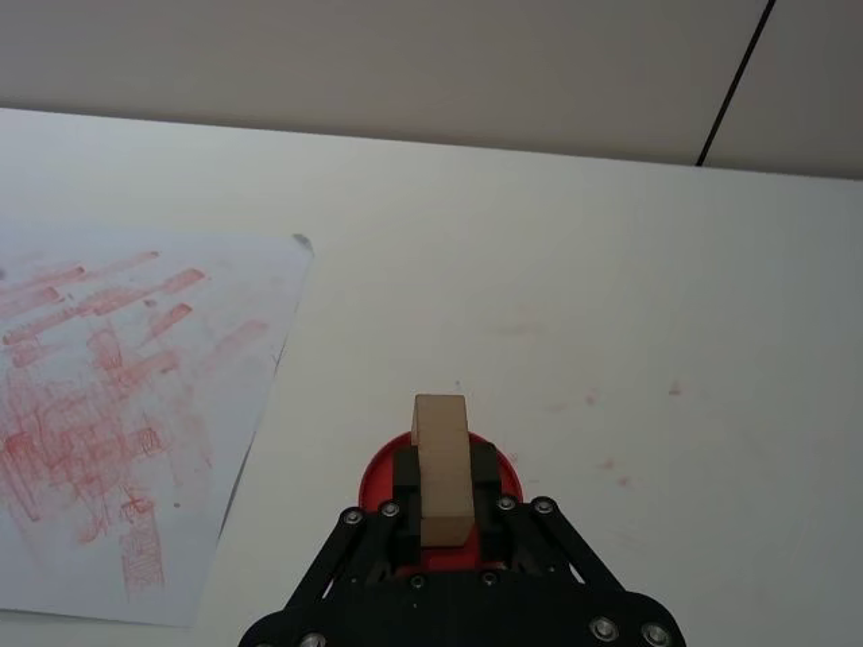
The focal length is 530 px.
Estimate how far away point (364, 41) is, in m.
0.36
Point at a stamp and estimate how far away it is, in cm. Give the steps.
Pixel: (444, 465)
Endpoints: (437, 395), (448, 546)
Apparent size = sqrt((448 - 437)^2 + (546 - 395)^2) = 151 px
Real size ≈ 4.6 cm
Distance = focal length * real size / apparent size = 530 * 4.6 / 151 = 16.1 cm
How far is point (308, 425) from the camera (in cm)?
24.1
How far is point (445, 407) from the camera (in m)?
0.17
